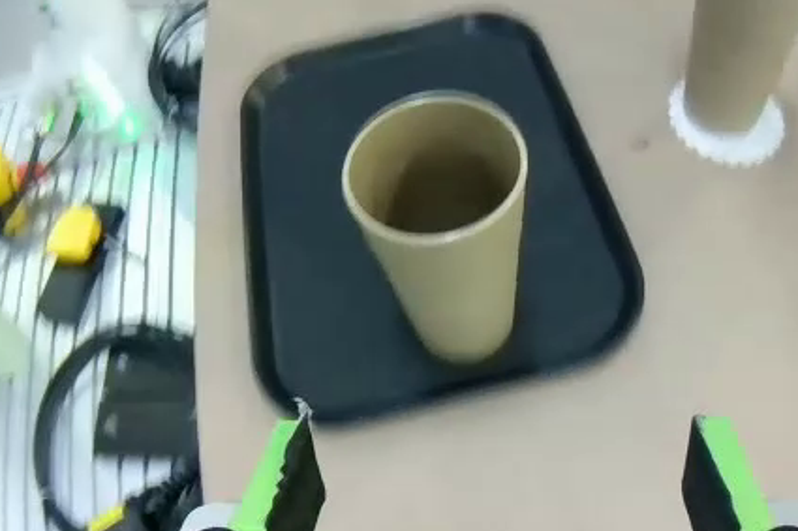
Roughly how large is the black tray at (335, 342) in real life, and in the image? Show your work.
Actual size ~ 26.4 cm
Edges: (247, 257), (598, 169)
Apparent size = sqrt((598 - 247)**2 + (257 - 169)**2) = 362 px
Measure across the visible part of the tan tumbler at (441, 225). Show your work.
Actual size ~ 8.1 cm
Edges: (353, 218), (521, 233)
Apparent size = sqrt((521 - 353)**2 + (233 - 218)**2) = 169 px
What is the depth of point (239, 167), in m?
0.532
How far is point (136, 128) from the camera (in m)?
0.755
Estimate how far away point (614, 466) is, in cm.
38.9
